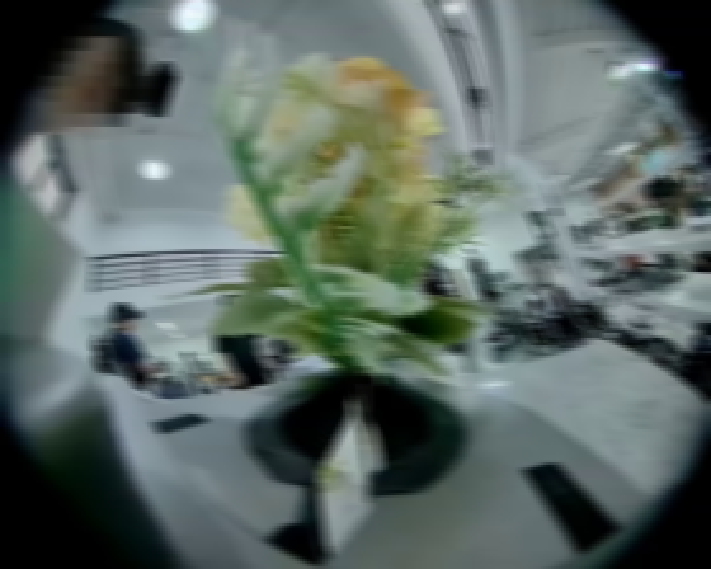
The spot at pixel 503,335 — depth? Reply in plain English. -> Seen from the camera, the spot at pixel 503,335 lies at a depth of 1.75 m.
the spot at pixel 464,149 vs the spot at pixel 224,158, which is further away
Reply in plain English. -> Of the two, the spot at pixel 464,149 and the spot at pixel 224,158, the farther is the spot at pixel 464,149.
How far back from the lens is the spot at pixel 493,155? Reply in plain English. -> The image puts the spot at pixel 493,155 at a depth of 1.96 m.
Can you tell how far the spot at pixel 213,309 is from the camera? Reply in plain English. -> From the lens, the spot at pixel 213,309 is about 3.61 m away.
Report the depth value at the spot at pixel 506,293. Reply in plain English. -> The camera's distance to the spot at pixel 506,293 comes out to 3.79 m.
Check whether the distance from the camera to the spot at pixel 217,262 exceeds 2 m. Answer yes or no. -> yes
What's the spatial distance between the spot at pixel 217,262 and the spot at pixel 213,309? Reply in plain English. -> The distance of the spot at pixel 217,262 from the spot at pixel 213,309 is about 1.24 m.
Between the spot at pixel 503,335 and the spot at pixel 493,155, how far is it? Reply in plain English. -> The real-world distance between the spot at pixel 493,155 and the spot at pixel 503,335 is approximately 2.94 m.
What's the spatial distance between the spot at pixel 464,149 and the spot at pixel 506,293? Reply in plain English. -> The spot at pixel 464,149 and the spot at pixel 506,293 sit about 4.58 m from each other.
